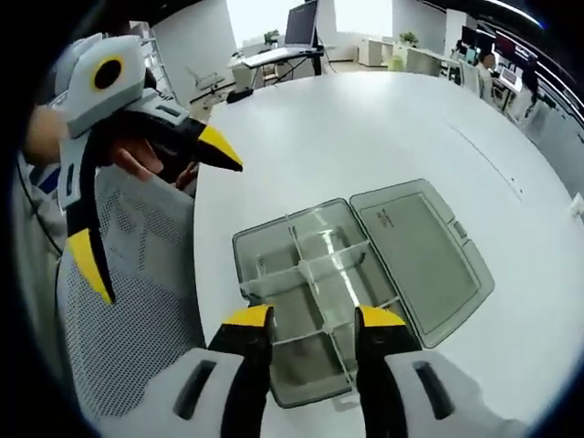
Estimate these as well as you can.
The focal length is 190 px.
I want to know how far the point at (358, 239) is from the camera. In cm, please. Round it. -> Roughly 18 cm.
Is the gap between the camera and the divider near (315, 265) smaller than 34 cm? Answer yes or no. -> yes
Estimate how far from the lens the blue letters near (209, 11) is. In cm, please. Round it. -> I don't see the blue letters anywhere in the frame.
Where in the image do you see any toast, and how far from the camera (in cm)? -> I don't see the toast anywhere in the frame.
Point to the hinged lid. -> (420, 255)
